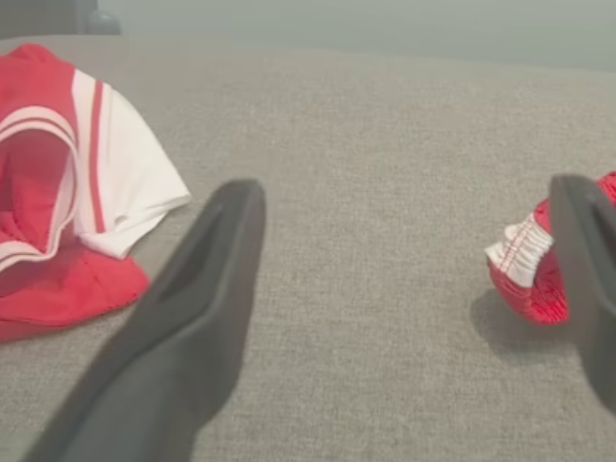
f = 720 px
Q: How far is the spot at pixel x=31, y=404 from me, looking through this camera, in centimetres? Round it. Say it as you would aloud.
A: twenty-eight centimetres
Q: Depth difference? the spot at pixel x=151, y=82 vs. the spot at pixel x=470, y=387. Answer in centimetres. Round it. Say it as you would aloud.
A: twenty centimetres
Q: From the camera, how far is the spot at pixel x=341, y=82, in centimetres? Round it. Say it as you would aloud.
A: forty-eight centimetres
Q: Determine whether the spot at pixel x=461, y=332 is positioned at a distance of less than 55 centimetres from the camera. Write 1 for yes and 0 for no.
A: 1
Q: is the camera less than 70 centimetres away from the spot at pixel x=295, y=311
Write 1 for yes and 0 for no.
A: 1
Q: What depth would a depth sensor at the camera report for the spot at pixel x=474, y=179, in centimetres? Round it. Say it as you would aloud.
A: thirty-eight centimetres
